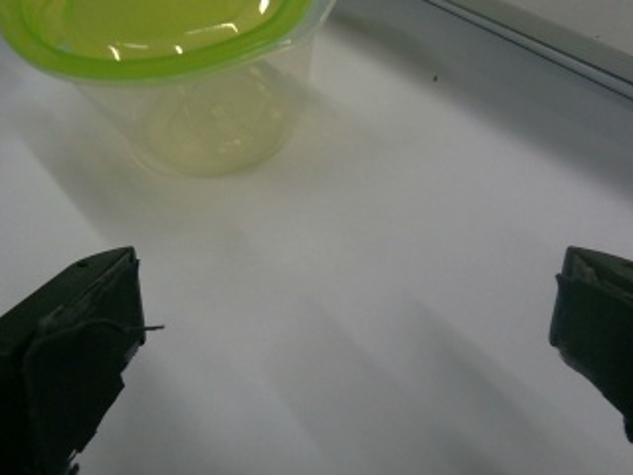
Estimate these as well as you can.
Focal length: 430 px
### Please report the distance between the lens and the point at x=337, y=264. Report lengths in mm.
Approximately 148 millimeters.

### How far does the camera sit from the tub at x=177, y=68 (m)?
Approximately 0.114 meters.

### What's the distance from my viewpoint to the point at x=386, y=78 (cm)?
Approximately 19.1 centimeters.

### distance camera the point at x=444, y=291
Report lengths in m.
Approximately 0.140 meters.

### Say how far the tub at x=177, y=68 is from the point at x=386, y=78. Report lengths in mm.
Approximately 106 millimeters.

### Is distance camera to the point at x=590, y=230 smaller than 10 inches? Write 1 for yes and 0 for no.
1

